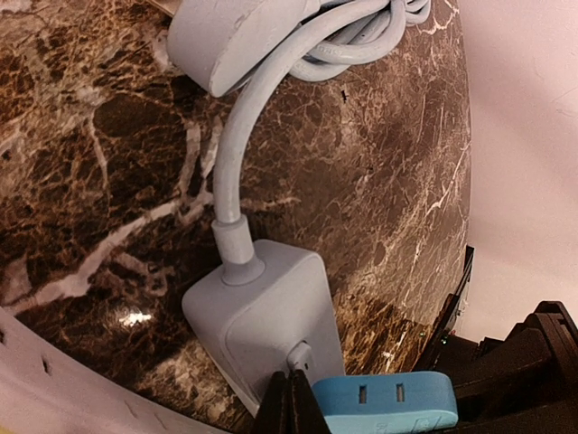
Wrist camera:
So how far away from us is the surface at column 134, row 266 in this picture? Answer in a sentence. Answer: The depth at the surface at column 134, row 266 is 82 millimeters.
So how far away from us is the surface at column 441, row 342 in this picture? Answer in a sentence. Answer: The depth at the surface at column 441, row 342 is 384 millimeters.
So how far away from us is the surface at column 261, row 58 in this picture? Answer in a sentence. Answer: The depth at the surface at column 261, row 58 is 73 millimeters.
So how far away from us is the surface at column 527, row 266 in this picture? Answer in a sentence. Answer: The depth at the surface at column 527, row 266 is 446 millimeters.
So how far away from us is the surface at column 295, row 395 in this picture? Answer in a sentence. Answer: The depth at the surface at column 295, row 395 is 74 millimeters.
So how far away from us is the surface at column 367, row 239 in this picture? Answer in a sentence. Answer: The depth at the surface at column 367, row 239 is 176 millimeters.
So how far away from us is the surface at column 48, row 200 in this picture? Answer in a sentence. Answer: The surface at column 48, row 200 lies at roughly 62 millimeters from the camera.
